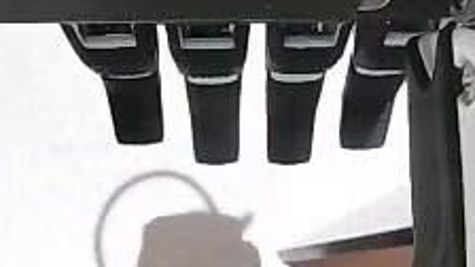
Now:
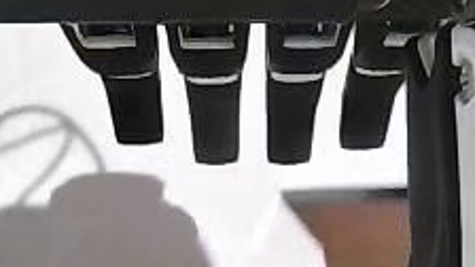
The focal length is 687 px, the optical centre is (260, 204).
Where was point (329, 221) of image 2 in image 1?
[337, 266]
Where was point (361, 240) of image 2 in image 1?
out of view
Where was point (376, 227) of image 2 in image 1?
[386, 253]
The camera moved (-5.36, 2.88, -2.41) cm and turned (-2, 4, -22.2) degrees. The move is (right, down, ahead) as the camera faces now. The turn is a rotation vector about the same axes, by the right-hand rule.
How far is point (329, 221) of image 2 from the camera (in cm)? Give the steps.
Match in image 1: (337, 266)
Lens distortion: small
With the camera's turn undone = (337, 266) rotated by (2, -4, 22.2) degrees = (265, 257)
Shift in x = 265 − 329 = -64 px
Pixels from centre = 265 − 260 = 5 px
Depth = (focal length × move right − pixels from centre × move ahead) ÷ shift = (687 × (-5.36) − 5 × (-2.41)) ÷ (-64) = (-3682.32 − (-12.05)) ÷ (-64) = -3670.27 ÷ (-64) = 57.3 cm
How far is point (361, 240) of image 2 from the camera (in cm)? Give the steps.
Match in image 1: out of view, so can't triangulate
Estimated depth ≈ 58.6 cm
